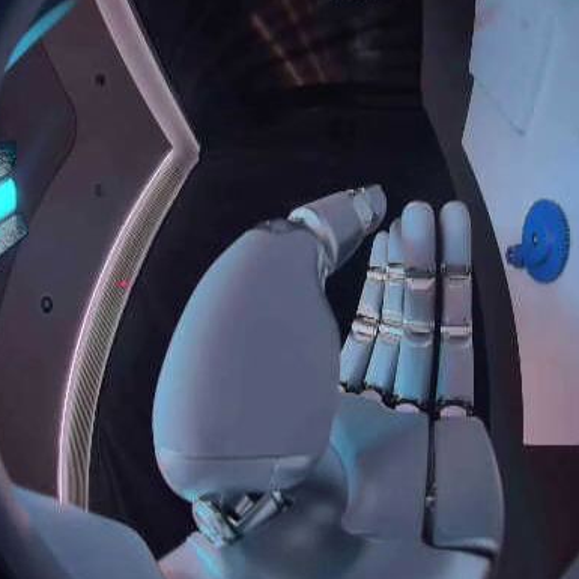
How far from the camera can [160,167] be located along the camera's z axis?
1.18 m

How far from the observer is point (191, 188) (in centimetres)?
121.3

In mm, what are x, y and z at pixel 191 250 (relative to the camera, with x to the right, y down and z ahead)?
(-501, -152, 972)

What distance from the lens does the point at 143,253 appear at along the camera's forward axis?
3.734 ft

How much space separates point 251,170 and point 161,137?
0.87 meters

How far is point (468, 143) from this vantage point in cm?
21.7

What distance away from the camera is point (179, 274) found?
960 mm

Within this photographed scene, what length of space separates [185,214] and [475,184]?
1.32 metres

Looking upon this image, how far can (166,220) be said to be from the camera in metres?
1.23

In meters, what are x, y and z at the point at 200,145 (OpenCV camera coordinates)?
(-0.726, -0.883, 1.368)

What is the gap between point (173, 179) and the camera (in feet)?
4.09

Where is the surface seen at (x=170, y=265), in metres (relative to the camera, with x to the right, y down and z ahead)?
(-0.658, -0.096, 1.025)

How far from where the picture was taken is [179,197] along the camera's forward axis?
1.25 meters

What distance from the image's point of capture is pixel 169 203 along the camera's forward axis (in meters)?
1.24
